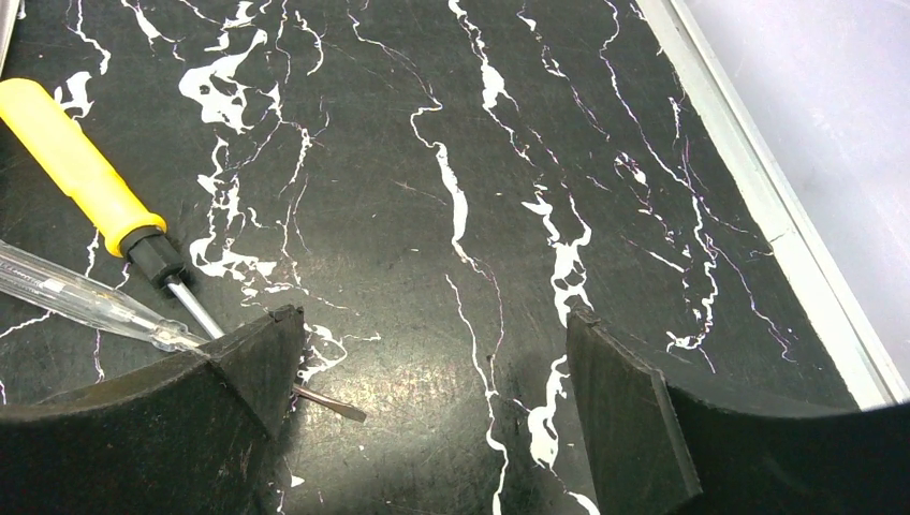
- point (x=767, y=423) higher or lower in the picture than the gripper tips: Lower
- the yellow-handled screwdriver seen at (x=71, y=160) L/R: Left
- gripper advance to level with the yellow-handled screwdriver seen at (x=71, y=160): 48 millimeters
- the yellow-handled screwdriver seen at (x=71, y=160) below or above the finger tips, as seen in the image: Above
